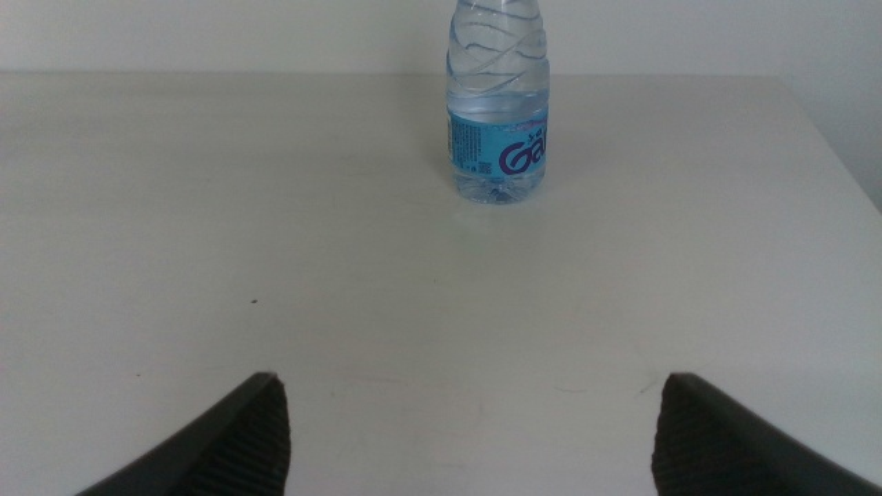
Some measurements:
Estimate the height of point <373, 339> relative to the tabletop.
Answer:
It's 0mm up.
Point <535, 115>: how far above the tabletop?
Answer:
It's 57mm up.
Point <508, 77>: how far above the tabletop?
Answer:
It's 86mm up.
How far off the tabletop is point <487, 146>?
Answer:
Its height is 43mm.
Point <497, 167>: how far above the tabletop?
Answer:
It's 28mm up.
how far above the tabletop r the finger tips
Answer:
I'd estimate 135mm.
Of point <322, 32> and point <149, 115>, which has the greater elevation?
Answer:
Point <322, 32> is higher.
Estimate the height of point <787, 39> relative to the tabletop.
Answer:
It's 30mm up.
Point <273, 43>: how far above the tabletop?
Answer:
It's 29mm up.
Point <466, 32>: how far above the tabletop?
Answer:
It's 111mm up.
